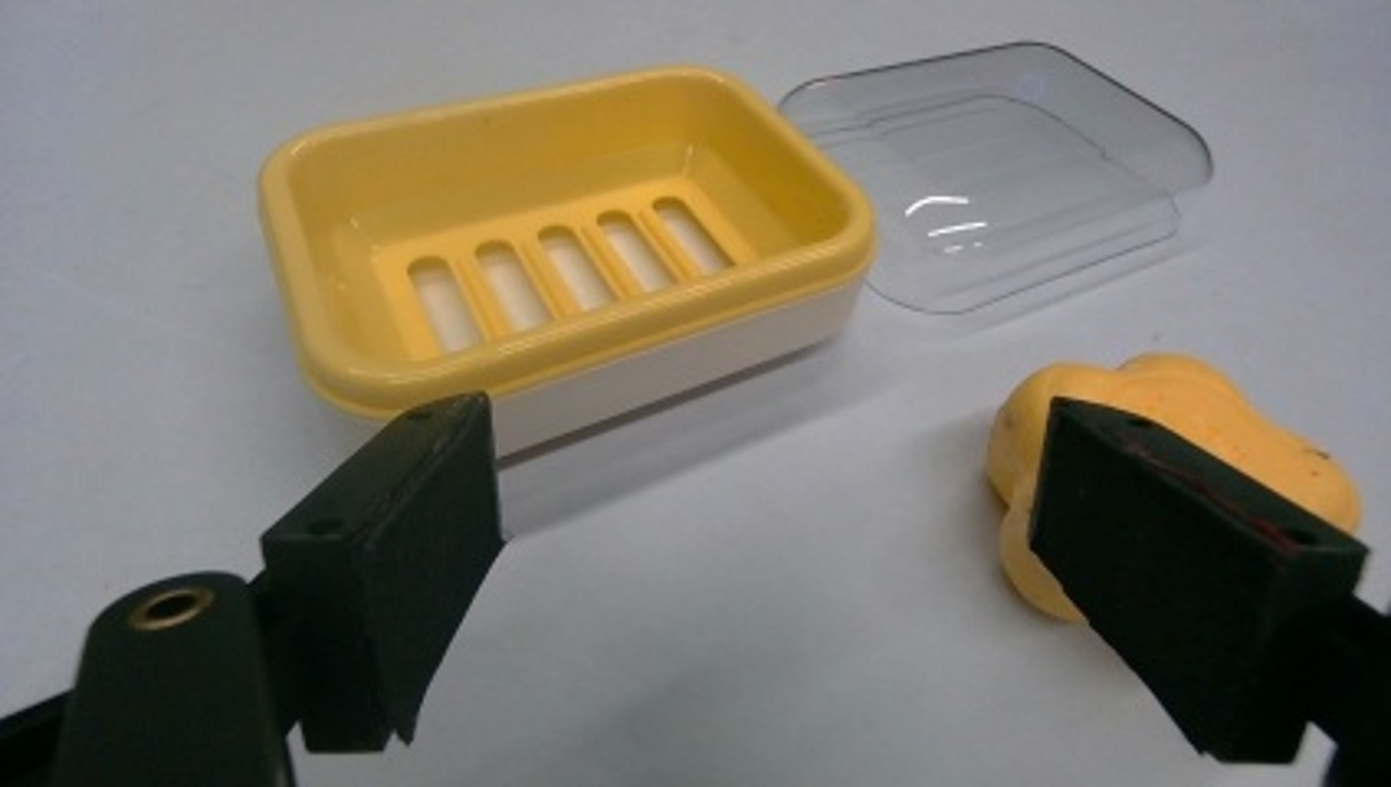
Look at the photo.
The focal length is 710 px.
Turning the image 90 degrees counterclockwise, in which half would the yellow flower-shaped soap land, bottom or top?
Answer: top
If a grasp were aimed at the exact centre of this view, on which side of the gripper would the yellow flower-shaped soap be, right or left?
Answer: right
